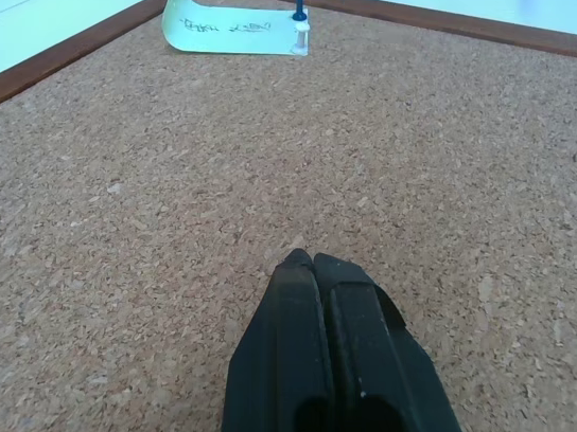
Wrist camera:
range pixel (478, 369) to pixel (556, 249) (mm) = 47
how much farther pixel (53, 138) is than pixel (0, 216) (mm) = 27
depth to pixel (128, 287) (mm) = 107
